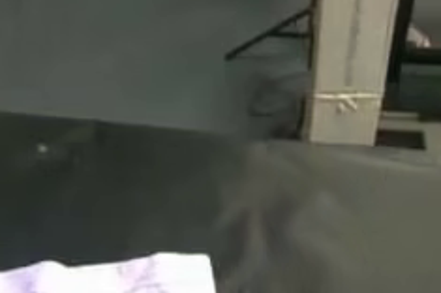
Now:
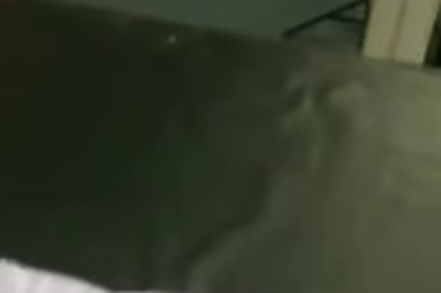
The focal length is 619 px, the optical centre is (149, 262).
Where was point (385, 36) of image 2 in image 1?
[338, 60]
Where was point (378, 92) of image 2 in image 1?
[364, 211]
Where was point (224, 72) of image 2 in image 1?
[122, 200]
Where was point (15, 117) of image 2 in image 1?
out of view
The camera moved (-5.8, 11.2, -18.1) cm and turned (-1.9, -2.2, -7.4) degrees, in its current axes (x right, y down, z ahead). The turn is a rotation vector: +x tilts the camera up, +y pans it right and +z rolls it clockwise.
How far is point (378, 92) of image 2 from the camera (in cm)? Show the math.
Same point in image 1: (364, 211)
Lens distortion: small
With the camera's turn undone = (364, 211) rotated by (1.9, 2.2, 7.4) degrees = (398, 220)
Parallax in y = 220 - 92 = 128 px
Pixels from centre = 220 - 262 = -42 px
Depth = (focal length * move down - pixels from centre * move ahead) / parallax = (619 * 11.2 - (-42) * (-18.1)) / 128 = (6932.8 - 760.2) / 128 = 6172.6 / 128 = 48.2 cm
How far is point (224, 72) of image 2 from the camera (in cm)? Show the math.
Same point in image 1: (122, 200)
Lens distortion: small
With the camera's turn undone = (122, 200) rotated by (1.9, 2.2, 7.4) degrees = (155, 178)
Parallax in y = 178 - 72 = 106 px
Pixels from centre = 178 - 262 = -84 px
Depth = (focal length * move down - pixels from centre * move ahead) / parallax = (619 * 11.2 - (-84) * (-18.1)) / 106 = (6932.8 - 1520.4) / 106 = 5412.4 / 106 = 51.1 cm
